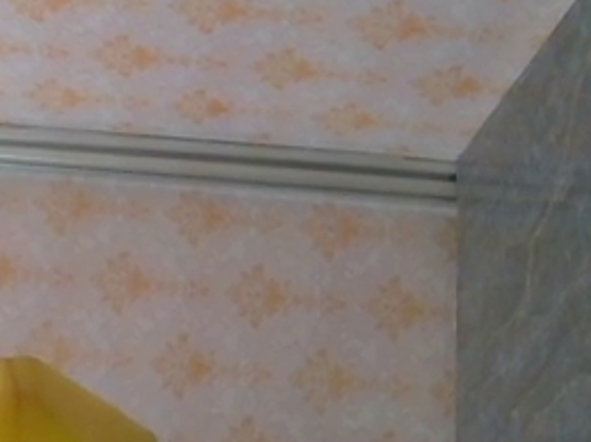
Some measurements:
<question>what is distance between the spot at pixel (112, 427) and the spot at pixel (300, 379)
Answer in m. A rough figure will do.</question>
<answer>Close to 0.68 m.</answer>
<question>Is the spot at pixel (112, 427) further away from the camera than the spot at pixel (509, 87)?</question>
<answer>no</answer>
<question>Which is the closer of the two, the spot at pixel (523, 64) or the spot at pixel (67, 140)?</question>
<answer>Going with the spot at pixel (523, 64).</answer>
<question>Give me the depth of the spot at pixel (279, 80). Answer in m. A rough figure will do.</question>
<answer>Around 0.73 m.</answer>
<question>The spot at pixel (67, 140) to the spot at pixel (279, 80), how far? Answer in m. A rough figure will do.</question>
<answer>0.21 m or so.</answer>
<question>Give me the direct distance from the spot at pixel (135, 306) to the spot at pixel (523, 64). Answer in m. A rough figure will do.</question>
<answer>Best guess: 0.37 m.</answer>
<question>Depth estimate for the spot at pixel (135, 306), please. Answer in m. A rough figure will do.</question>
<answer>The camera is 0.80 m from the spot at pixel (135, 306).</answer>
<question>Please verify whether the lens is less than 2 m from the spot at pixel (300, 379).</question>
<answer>yes</answer>
